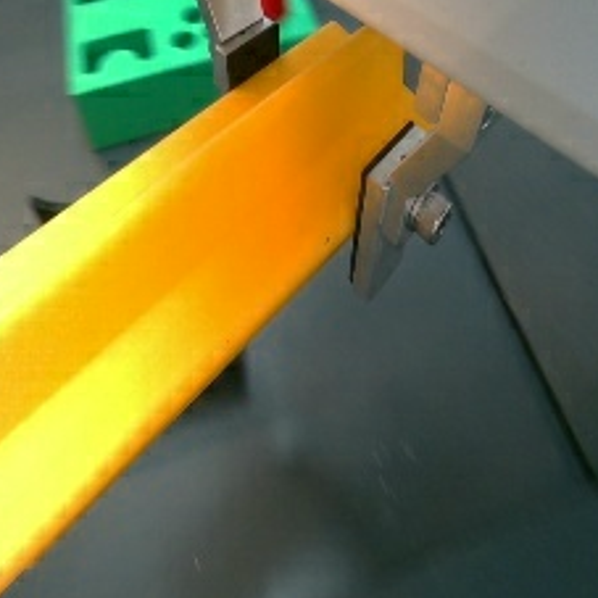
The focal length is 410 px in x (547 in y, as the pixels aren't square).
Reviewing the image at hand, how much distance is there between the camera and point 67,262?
9.4 cm

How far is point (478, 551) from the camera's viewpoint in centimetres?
24.6

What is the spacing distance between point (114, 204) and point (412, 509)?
238 millimetres

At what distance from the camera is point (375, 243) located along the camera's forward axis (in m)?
0.121

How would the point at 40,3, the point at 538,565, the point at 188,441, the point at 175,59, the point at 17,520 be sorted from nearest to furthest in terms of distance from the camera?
the point at 17,520
the point at 538,565
the point at 188,441
the point at 175,59
the point at 40,3

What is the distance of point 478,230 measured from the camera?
346 millimetres

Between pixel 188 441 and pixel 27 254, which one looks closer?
pixel 27 254

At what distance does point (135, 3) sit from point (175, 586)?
15.55 inches

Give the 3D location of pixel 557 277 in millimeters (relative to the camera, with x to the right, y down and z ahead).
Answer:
(186, -11, 298)

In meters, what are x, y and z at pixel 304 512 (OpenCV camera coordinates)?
(0.003, 0.103, 0.267)

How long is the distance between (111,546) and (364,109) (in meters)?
0.247

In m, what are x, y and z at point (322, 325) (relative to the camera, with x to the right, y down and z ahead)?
(0.018, 0.015, 0.320)

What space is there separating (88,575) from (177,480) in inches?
2.56

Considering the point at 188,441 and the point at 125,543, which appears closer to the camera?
the point at 125,543

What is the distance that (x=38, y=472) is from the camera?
92 mm

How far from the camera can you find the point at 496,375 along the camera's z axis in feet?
1.007

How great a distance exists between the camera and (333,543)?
26.1 centimetres

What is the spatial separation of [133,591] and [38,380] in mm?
200

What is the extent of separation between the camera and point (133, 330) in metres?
0.101

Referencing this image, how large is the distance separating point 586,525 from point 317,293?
0.205m

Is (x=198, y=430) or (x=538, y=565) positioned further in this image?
(x=198, y=430)

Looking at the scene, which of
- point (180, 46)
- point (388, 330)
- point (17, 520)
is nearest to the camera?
point (17, 520)

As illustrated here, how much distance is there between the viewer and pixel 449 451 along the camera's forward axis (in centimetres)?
28.4
